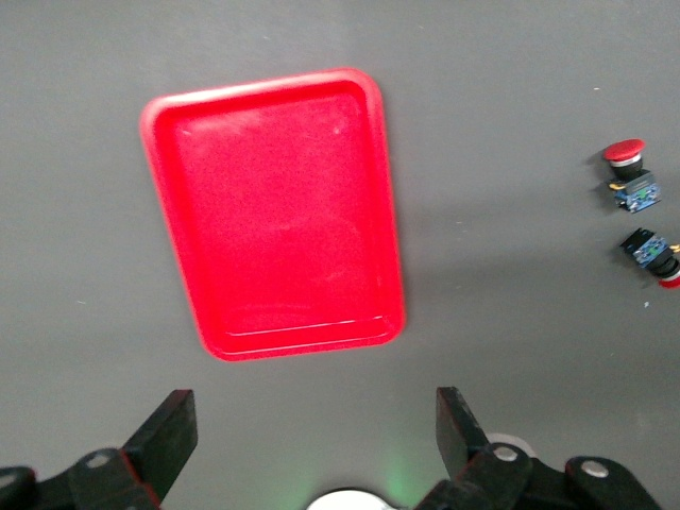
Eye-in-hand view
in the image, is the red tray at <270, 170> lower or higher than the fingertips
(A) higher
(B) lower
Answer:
(A) higher
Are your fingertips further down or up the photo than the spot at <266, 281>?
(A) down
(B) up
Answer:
(A) down
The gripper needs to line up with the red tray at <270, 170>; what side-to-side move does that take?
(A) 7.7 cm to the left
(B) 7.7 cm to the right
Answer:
(A) 7.7 cm to the left
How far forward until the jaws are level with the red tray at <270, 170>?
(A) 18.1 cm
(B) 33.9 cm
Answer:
(B) 33.9 cm
